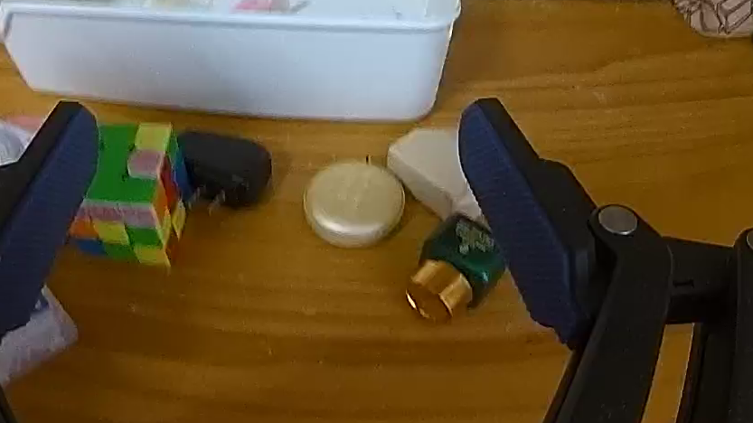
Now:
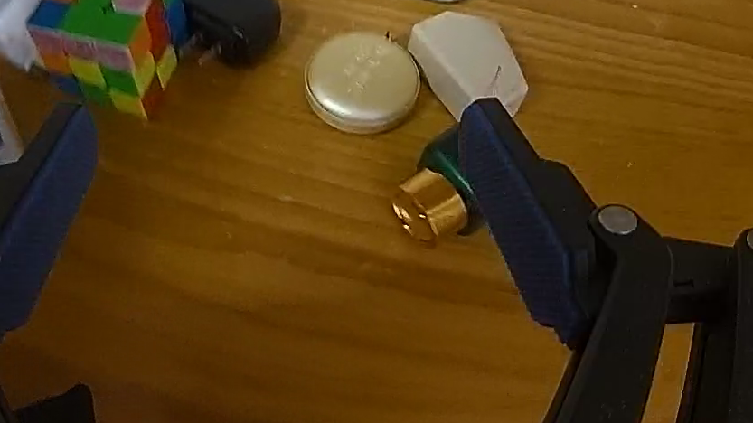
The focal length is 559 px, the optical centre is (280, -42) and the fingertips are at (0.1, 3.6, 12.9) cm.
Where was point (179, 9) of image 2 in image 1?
[181, 167]
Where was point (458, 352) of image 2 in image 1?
[491, 401]
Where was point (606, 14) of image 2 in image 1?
[553, 100]
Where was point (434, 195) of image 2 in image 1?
[442, 280]
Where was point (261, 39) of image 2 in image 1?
[258, 182]
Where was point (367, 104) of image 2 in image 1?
[363, 220]
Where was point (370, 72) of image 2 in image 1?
[360, 193]
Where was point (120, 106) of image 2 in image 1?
[144, 259]
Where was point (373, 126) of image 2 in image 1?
[372, 237]
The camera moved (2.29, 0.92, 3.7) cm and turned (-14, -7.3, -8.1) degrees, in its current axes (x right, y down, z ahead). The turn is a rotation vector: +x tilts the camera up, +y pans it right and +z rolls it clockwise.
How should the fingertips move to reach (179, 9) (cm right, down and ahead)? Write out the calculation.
Match in image 1: (181, 167)
Lens distortion: too large to triangulate
Depth ≈ 26.4 cm
Right of the camera ≈ -4.9 cm
Down from the camera ≈ 2.5 cm
Offset = (right, down, depth) - fingertips = (-4.9, 2.5, 26.4) - (0.1, 3.6, 12.9) = (-5.0, -1.1, 13.5) cm
Would closing now pinch that exact spot? no
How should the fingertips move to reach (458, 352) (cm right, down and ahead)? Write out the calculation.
Match in image 1: (491, 401)
Lens distortion: too large to triangulate
Depth ≈ 16.5 cm
Right of the camera ≈ 6.7 cm
Down from the camera ≈ 14.9 cm
Offset = (right, down, depth) - fingertips = (6.7, 14.9, 16.5) - (0.1, 3.6, 12.9) = (6.6, 11.3, 3.6) cm
Would closing now pinch that exact spot? no
